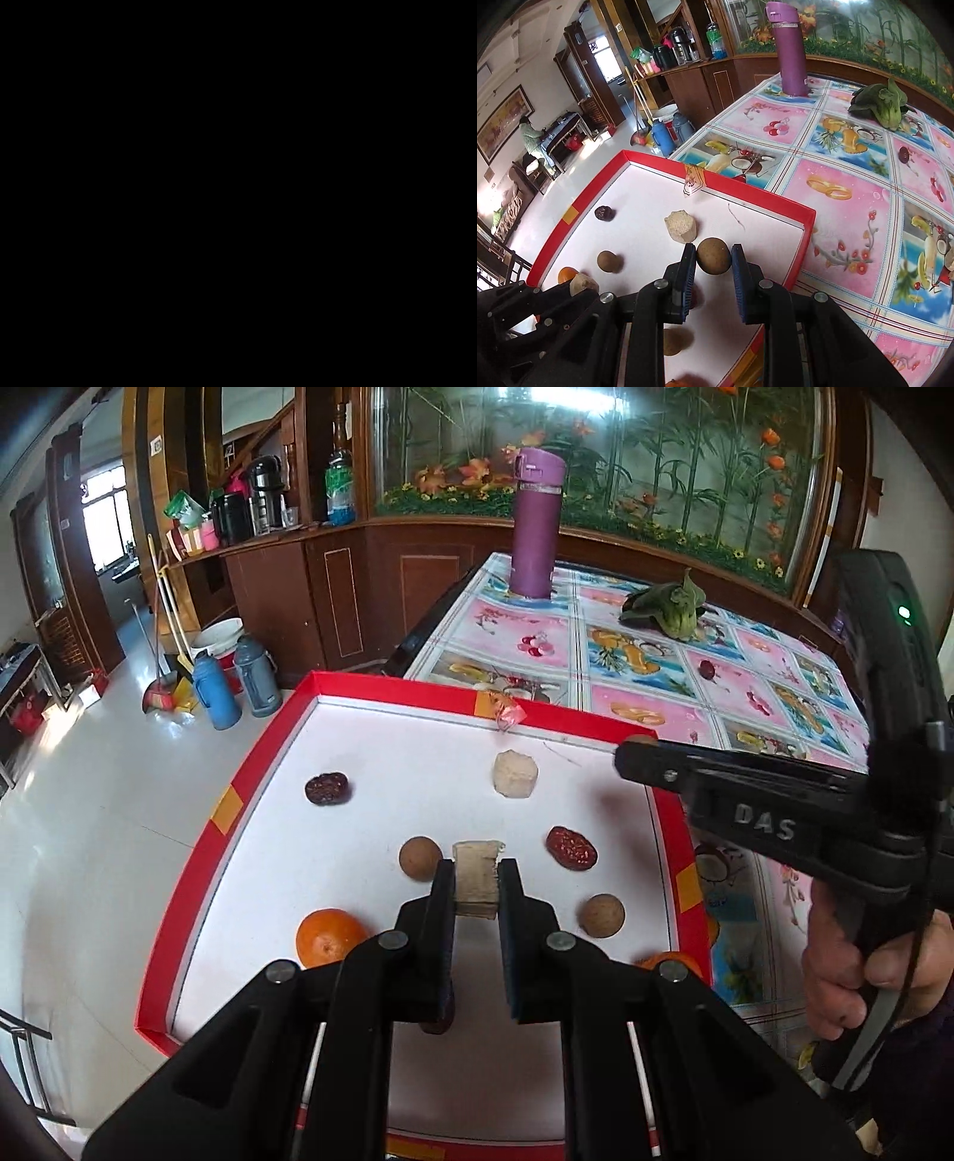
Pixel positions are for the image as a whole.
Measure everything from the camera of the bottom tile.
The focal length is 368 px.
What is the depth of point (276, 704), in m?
1.413
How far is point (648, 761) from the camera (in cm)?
14.9
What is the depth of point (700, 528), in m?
0.941
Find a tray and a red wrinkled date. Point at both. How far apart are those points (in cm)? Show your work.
Tray: at (251, 769), depth ~ 19.0 cm
Red wrinkled date: at (571, 849), depth ~ 18.7 cm
Gap in the image plane ~ 18.9 cm
Depth gap = 19.0 - 18.7 = 0.3 cm
Total distance = sqrt(gap in the image plane**2 + depth gap**2) = sqrt(18.9**2 + 0.3**2) = 18.9 cm
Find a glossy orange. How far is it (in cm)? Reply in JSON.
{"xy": [331, 938], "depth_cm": 12.9}
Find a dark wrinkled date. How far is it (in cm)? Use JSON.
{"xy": [326, 790], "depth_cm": 19.5}
